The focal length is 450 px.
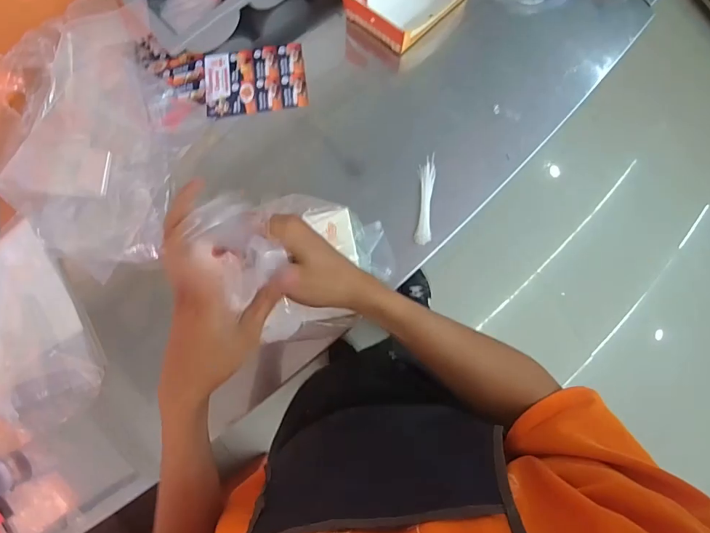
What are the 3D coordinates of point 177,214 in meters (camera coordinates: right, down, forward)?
(-0.134, -0.041, 0.323)

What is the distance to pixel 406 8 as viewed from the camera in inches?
24.52

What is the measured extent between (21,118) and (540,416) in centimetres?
84.5

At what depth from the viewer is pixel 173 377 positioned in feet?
1.057

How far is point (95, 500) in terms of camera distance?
576 millimetres

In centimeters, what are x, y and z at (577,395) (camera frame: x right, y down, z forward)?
(21.3, 11.4, 36.9)

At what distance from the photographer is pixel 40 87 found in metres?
0.575

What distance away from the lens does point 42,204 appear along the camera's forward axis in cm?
56.6

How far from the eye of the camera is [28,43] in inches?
20.01

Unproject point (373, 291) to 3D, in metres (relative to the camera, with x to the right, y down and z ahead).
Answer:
(0.016, 0.022, 0.388)

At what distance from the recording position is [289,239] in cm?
37.0

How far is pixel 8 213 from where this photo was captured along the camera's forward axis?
579mm

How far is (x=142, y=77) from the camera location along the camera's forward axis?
573 millimetres
